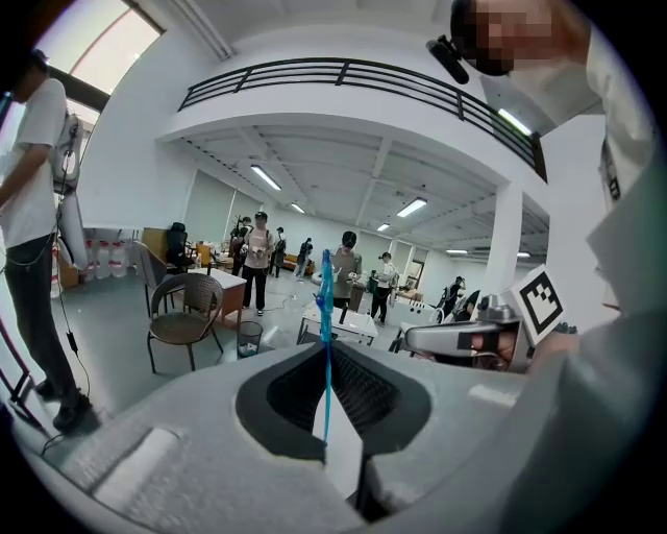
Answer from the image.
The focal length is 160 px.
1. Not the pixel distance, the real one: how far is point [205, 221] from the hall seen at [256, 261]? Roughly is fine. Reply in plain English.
The distance of point [205, 221] from the hall seen at [256, 261] is about 2.8 metres.
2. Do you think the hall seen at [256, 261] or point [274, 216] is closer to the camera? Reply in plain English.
In the comparison between the hall seen at [256, 261] and point [274, 216], the closer to the camera is the hall seen at [256, 261].
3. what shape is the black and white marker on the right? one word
Square
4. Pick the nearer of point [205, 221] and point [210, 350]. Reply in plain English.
Comparing how far point [205, 221] and point [210, 350] are from the camera, the nearer is point [210, 350].
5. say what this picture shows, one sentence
A fisheye view from a gripper camera of a big white indoor room with a balcony, where several people stand around among tables and chairs.
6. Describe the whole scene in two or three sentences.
A wide fisheye view shows a bright, white-walled room with a curved balcony and black railing above. Several people, some wearing headgear, stand near tables and chairs in the background, and one person stands close by on the left. In the foreground there is a grey gripper body with a dark ribbed part and a blue strip in the middle, with another device carrying a black and white marker on the right.
